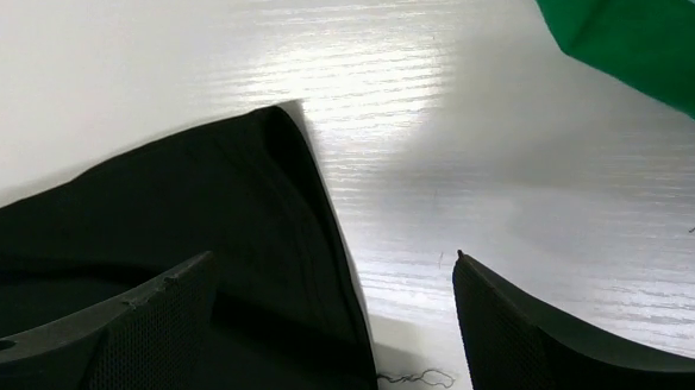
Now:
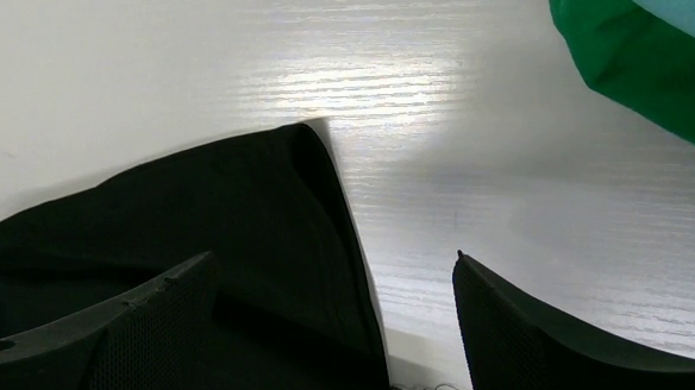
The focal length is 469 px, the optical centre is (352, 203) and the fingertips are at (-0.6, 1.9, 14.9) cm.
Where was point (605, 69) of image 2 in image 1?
[579, 32]
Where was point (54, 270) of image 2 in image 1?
[30, 270]
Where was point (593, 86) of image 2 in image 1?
[568, 51]
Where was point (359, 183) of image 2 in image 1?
[337, 166]
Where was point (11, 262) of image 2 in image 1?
out of view
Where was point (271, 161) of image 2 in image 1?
[245, 148]
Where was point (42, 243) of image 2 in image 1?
[16, 242]
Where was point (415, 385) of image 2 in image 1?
[402, 372]
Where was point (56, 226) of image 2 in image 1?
[30, 224]
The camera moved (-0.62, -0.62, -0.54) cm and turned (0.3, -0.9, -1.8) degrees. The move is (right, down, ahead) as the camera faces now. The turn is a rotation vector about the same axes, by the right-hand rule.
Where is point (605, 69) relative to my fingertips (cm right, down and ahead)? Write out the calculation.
Same point in image 1: (579, 32)
Lens distortion: small
Corrected for the turn = (579, 32) rotated by (-0.3, 0.9, 1.8) degrees = (593, 41)
Shift in y = 41 - 69 = -28 px
Pixels from centre = 41 - 203 = -162 px
Depth = (focal length * move down - pixels from centre * move ahead) / shift = (469 * (-0.62) - (-162) * (-0.54)) / (-28) = (-290.78 - 87.48) / (-28) = -378.26 / (-28) = 13.5 cm
Right of the camera = (x - centre x) * depth / focal length = (605 - 352) * 13.5 / 469 = 7.3 cm
Down from the camera = (y - centre y) * depth / focal length = (69 - 203) * 13.5 / 469 = -3.9 cm
Offset = (right, down, depth) - fingertips = (7.3, -3.9, 13.5) - (-0.6, 1.9, 14.9) = (7.9, -5.8, -1.4) cm
Between the fingers? no
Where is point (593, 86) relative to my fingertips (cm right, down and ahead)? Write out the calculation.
Same point in image 1: (568, 51)
Lens distortion: small
Corrected for the turn = (568, 51) rotated by (-0.3, 0.9, 1.8) degrees = (581, 60)
Shift in y = 60 - 86 = -26 px
Pixels from centre = 60 - 203 = -143 px
Depth = (focal length * move down - pixels from centre * move ahead) / shift = (469 * (-0.62) - (-143) * (-0.54)) / (-26) = (-290.78 - 77.22) / (-26) = -368 / (-26) = 14.2 cm
Right of the camera = (x - centre x) * depth / focal length = (593 - 352) * 14.2 / 469 = 7.3 cm
Down from the camera = (y - centre y) * depth / focal length = (86 - 203) * 14.2 / 469 = -3.5 cm
Offset = (right, down, depth) - fingertips = (7.3, -3.5, 14.2) - (-0.6, 1.9, 14.9) = (7.9, -5.4, -0.7) cm
Between the fingers? no
